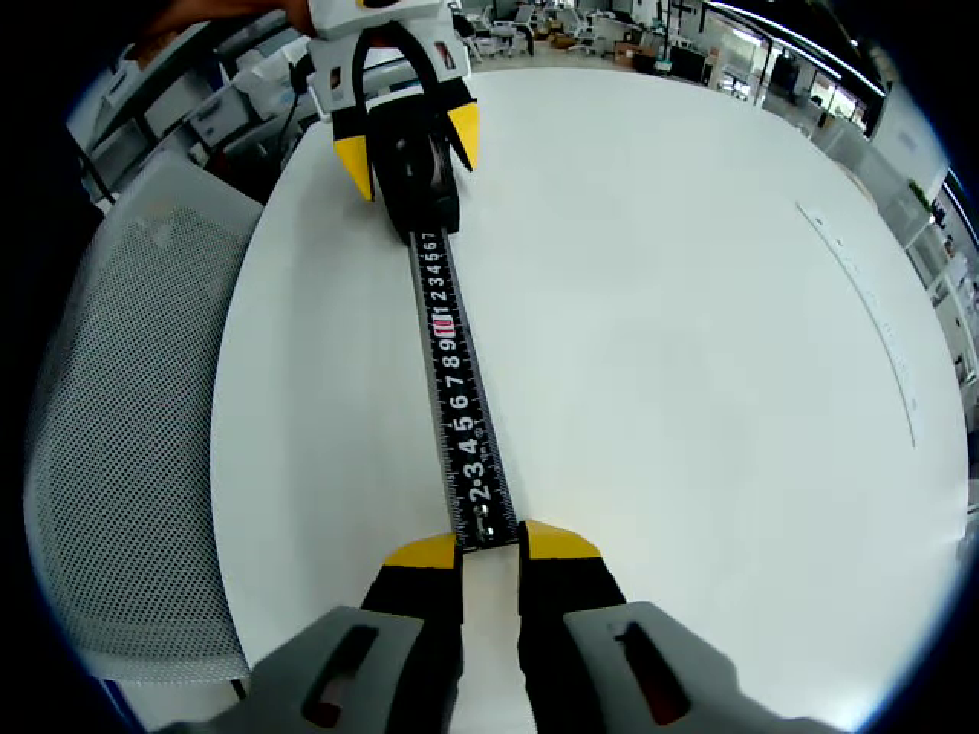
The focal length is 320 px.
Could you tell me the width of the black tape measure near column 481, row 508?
Around 0.022 m, I'd say.
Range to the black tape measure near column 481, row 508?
Close to 0.114 m.
